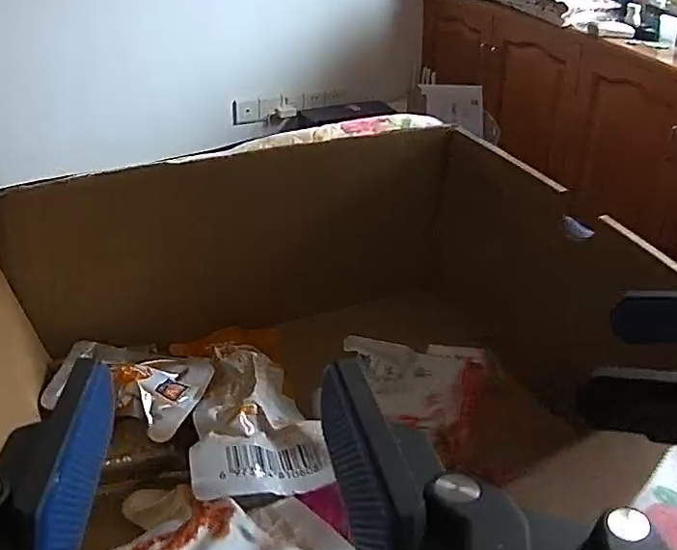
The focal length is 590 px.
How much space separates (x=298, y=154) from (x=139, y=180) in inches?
3.61

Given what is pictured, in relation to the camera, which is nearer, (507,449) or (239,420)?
(239,420)

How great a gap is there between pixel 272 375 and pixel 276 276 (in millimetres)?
73

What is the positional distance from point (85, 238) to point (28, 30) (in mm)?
1570

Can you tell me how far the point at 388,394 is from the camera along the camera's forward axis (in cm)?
31.8

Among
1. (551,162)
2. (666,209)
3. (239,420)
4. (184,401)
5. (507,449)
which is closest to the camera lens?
(239,420)

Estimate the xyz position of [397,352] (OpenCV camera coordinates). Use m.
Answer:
(0.035, 0.045, 0.345)

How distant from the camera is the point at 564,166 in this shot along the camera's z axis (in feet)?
5.518

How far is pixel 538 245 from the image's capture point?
1.072 ft

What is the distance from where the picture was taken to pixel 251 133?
2.008 metres

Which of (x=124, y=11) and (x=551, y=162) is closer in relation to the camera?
(x=124, y=11)

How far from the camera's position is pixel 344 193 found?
1.184 feet

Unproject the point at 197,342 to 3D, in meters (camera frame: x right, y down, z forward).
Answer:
(-0.087, 0.043, 0.360)

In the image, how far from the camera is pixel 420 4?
80.05 inches

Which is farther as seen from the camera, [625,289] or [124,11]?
[124,11]

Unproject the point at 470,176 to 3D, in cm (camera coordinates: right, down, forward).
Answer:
(8.5, -6.1, 37.0)

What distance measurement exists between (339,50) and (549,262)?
72.57 inches

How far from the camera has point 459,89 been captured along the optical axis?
76.17 inches

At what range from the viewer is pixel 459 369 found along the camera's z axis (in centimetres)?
33.7

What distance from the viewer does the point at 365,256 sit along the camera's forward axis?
0.393m

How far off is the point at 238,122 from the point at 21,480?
1.995 meters

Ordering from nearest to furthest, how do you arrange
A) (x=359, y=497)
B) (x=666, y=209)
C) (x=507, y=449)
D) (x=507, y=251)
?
1. (x=359, y=497)
2. (x=507, y=449)
3. (x=507, y=251)
4. (x=666, y=209)

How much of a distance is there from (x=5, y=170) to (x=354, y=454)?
193.3cm
